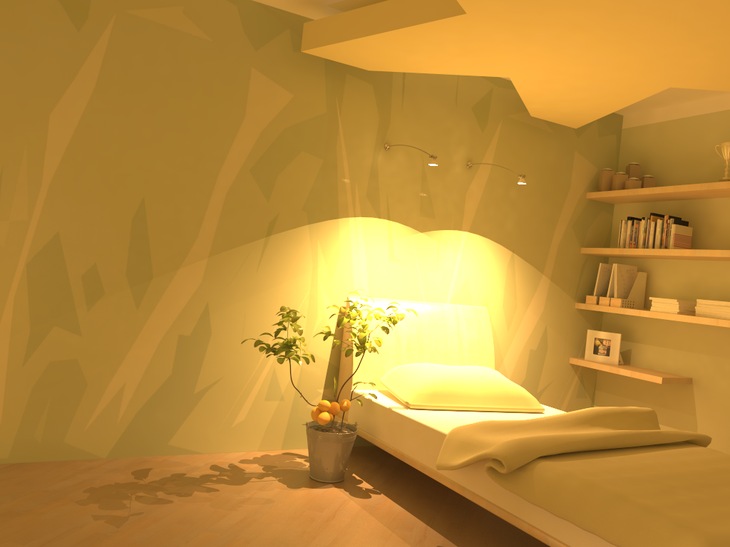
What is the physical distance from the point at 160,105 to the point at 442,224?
70.9 inches

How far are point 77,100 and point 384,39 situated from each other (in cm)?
147

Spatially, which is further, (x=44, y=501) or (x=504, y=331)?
(x=504, y=331)

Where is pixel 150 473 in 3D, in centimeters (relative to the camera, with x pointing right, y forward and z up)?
(-100, 294, -93)

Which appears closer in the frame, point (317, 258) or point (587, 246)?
point (317, 258)

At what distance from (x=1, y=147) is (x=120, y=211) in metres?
0.57

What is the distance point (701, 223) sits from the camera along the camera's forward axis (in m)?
4.10

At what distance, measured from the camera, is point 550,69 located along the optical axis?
320 cm

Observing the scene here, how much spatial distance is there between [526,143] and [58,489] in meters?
3.39

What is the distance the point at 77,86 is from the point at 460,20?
1.78m

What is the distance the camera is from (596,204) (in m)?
4.63

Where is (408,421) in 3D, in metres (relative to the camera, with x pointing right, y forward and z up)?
(0.20, 2.95, -0.69)

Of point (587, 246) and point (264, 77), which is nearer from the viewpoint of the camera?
point (264, 77)

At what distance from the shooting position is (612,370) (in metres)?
4.25

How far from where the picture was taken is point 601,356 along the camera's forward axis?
4427 millimetres

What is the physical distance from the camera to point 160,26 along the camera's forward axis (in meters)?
3.11

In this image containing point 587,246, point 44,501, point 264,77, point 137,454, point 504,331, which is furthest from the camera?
point 587,246

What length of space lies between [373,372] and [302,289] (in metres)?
0.61

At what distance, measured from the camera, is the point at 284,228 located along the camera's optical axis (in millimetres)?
3473

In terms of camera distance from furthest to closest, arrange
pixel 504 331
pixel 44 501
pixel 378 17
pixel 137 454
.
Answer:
pixel 504 331, pixel 137 454, pixel 378 17, pixel 44 501

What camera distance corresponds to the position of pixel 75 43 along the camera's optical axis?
294 cm

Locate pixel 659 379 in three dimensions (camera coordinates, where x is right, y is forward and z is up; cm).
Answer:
(183, 393, -66)

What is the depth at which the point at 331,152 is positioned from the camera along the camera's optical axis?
3.59 m
